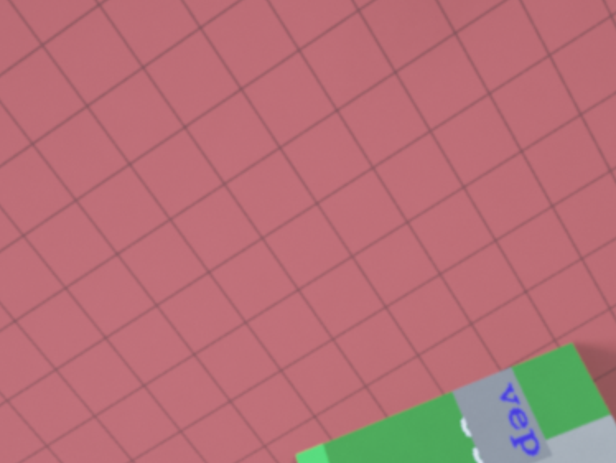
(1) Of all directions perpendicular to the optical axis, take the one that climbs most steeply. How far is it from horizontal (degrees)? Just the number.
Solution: 14
